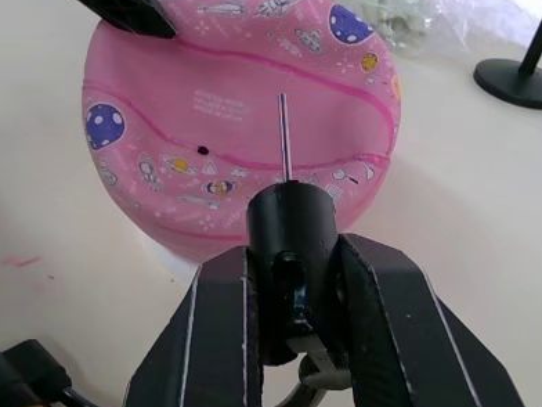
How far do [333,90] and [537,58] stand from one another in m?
0.389

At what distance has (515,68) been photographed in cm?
61.0

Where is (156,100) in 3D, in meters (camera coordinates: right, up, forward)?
(-0.063, 0.056, 0.298)

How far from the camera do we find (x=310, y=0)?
281 millimetres

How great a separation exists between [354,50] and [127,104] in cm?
12.3

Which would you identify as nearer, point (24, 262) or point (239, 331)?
point (239, 331)

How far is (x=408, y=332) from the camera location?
2.66 inches

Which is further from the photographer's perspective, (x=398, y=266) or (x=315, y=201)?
(x=315, y=201)

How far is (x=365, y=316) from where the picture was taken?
3.08 inches

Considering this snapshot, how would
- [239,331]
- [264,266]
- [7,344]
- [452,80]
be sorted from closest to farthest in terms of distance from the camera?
[239,331] → [264,266] → [7,344] → [452,80]

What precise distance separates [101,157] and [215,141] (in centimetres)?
6.2

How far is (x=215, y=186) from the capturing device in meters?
0.282

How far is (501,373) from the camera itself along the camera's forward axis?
65 millimetres

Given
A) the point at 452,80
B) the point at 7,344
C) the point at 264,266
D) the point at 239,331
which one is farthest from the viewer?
the point at 452,80

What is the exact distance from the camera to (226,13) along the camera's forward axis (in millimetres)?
281

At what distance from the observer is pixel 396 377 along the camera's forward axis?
6.4 cm

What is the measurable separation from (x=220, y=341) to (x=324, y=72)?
23.9 centimetres

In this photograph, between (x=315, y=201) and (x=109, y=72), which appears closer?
(x=315, y=201)

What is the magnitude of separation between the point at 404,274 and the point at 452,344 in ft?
0.047

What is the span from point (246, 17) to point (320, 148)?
0.077 metres

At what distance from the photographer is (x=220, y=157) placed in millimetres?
300

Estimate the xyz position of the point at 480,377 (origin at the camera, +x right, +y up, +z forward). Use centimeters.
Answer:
(2.5, -2.0, 6.4)

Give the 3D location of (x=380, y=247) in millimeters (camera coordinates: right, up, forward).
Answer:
(18, -8, 93)
